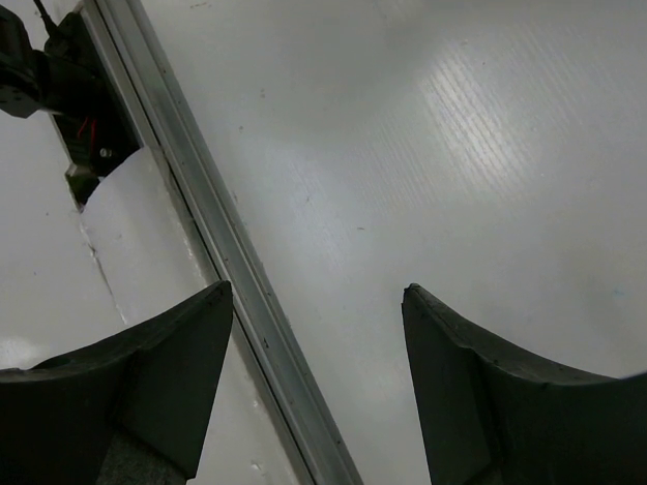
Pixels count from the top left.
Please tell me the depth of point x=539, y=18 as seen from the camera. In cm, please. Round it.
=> About 29 centimetres
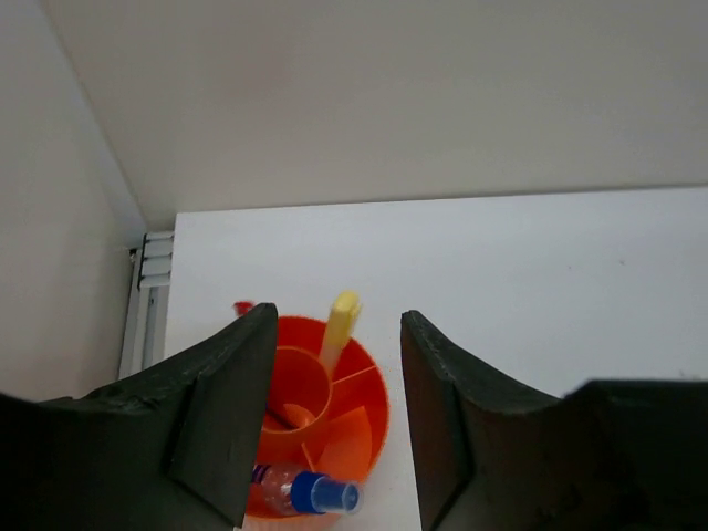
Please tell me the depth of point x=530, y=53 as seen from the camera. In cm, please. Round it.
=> About 48 centimetres
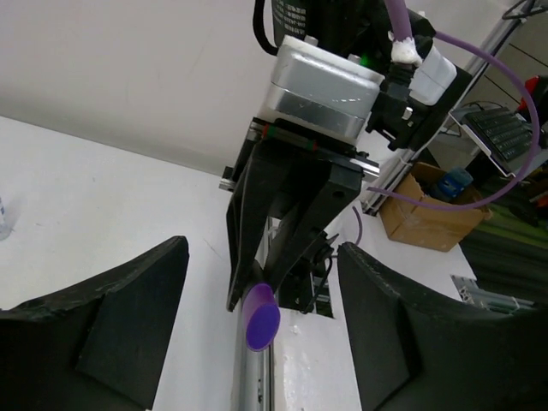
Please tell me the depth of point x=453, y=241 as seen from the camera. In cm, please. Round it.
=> About 92 centimetres
